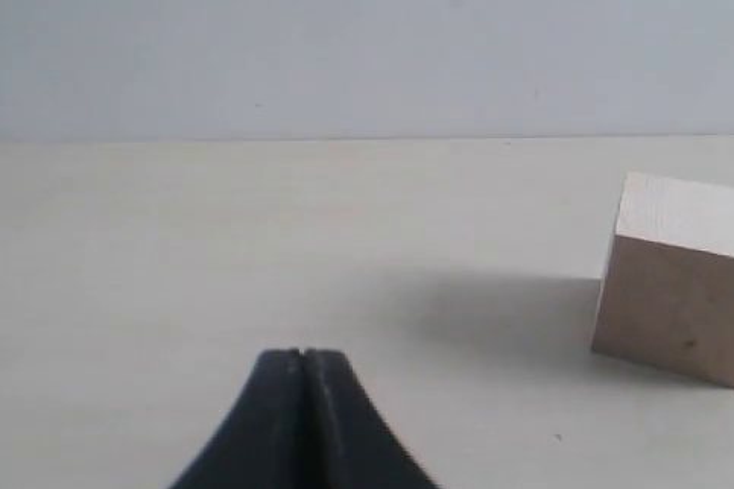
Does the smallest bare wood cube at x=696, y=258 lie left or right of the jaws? That's right.
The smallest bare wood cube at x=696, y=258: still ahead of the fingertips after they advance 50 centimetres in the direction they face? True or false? False
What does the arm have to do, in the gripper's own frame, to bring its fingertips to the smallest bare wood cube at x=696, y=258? The gripper should go 19.9 centimetres to the right, 8.8 centimetres down and 24.8 centimetres forward.
